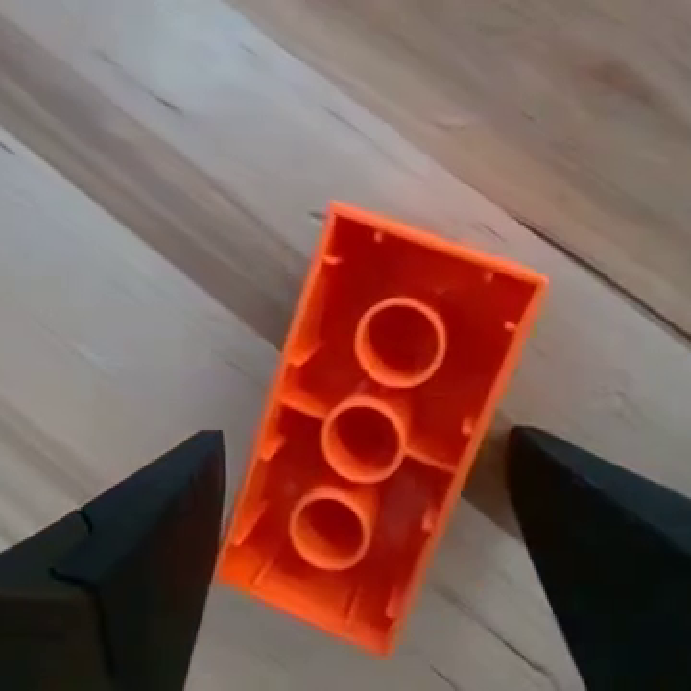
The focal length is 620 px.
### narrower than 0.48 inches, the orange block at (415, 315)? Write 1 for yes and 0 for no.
0

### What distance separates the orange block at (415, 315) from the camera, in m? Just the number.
0.089

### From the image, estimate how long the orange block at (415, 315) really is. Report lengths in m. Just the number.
0.060

